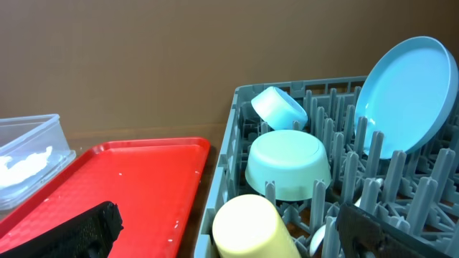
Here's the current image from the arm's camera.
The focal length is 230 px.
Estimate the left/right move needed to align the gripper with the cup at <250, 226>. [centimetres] Right: 1.7 centimetres
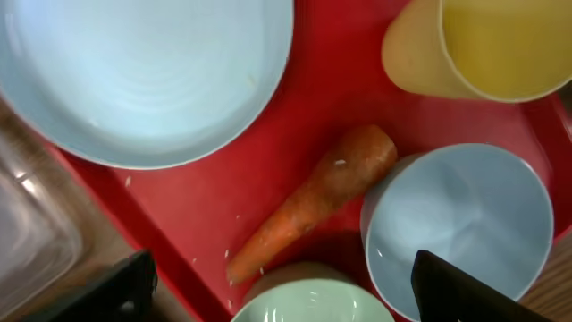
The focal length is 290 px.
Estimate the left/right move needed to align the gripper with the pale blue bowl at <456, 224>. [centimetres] Right: 13.1 centimetres
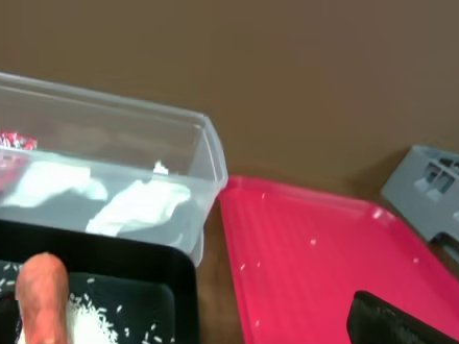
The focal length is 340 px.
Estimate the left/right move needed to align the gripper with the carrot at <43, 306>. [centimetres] Left: 10.0 centimetres
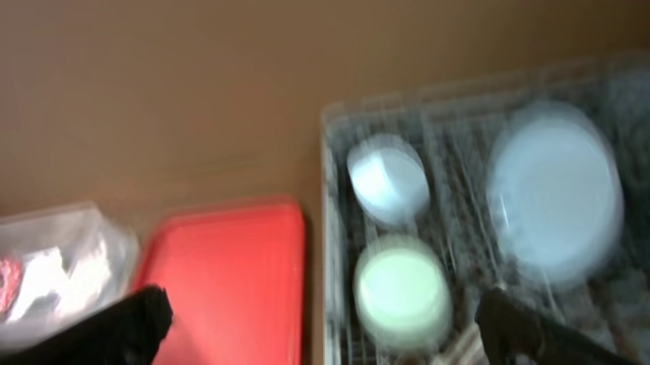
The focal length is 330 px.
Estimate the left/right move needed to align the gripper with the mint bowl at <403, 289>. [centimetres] Right: 9.2 centimetres
